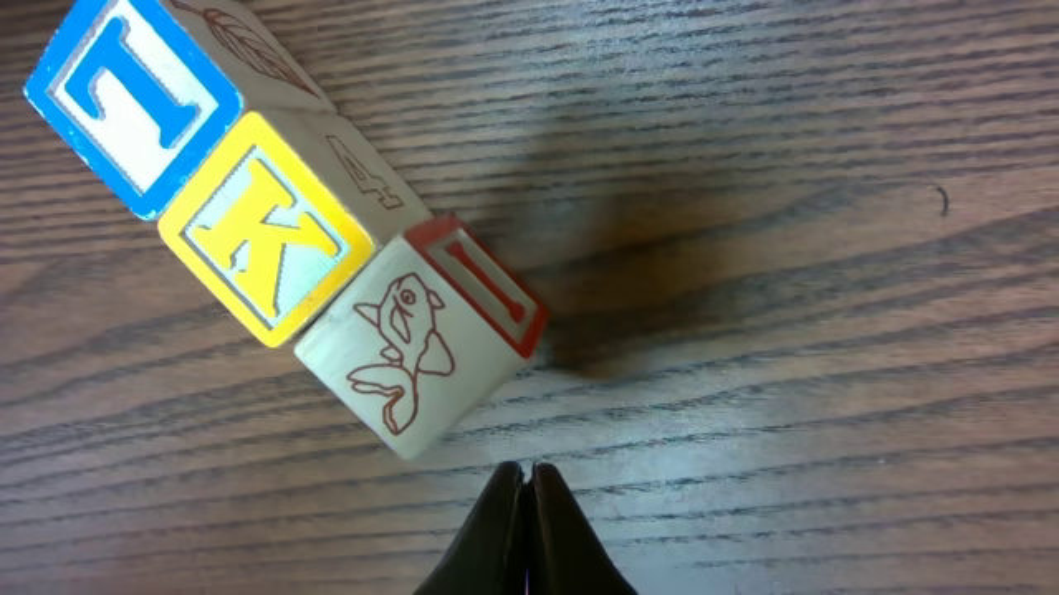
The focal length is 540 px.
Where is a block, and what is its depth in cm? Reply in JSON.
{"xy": [424, 336], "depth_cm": 8.9}
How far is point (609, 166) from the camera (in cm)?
10.7
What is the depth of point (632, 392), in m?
0.118
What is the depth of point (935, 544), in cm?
11.5
